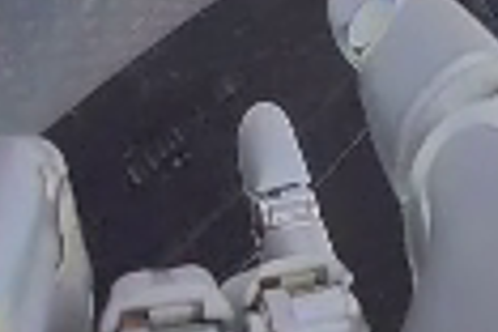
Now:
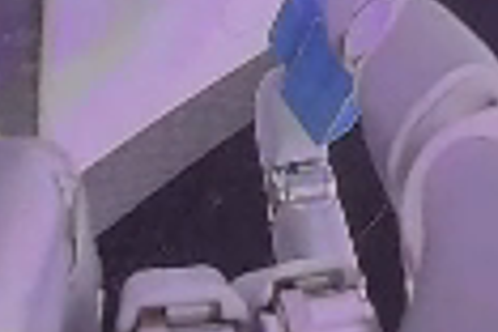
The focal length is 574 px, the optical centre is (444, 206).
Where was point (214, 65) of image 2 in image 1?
out of view
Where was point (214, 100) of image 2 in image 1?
out of view
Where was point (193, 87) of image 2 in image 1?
out of view
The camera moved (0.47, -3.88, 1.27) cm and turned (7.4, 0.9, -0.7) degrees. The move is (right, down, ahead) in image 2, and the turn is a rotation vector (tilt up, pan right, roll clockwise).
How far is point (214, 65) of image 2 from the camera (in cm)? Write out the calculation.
In image 1: out of view, so can't triangulate
Depth by eye ~ 21.7 cm
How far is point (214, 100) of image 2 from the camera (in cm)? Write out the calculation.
In image 1: out of view, so can't triangulate
Depth by eye ~ 25.2 cm
